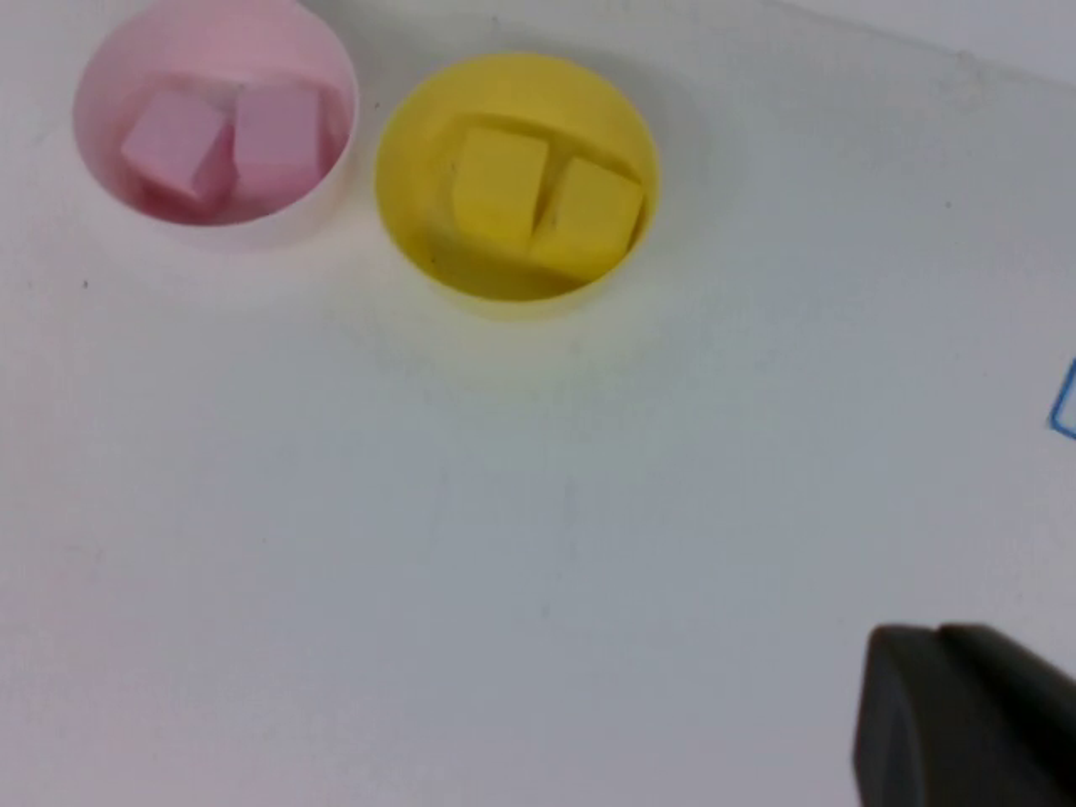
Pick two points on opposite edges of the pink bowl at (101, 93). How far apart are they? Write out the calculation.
Actual size ≈ 11.9 cm
Opposite edges: (74, 113), (358, 113)
Size in the image = 358 - 74 = 284 px
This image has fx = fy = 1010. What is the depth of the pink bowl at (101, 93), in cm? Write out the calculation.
Depth = focal length × actual size / size in the image = 1010 × 11.9 / 284 = 42.3 cm
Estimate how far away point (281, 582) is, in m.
0.423
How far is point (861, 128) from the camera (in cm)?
49.8
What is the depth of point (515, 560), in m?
0.430
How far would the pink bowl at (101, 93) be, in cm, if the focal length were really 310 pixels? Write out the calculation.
Depth = focal length × actual size / size in the image = 310 × 11.9 / 284 = 13.0 cm
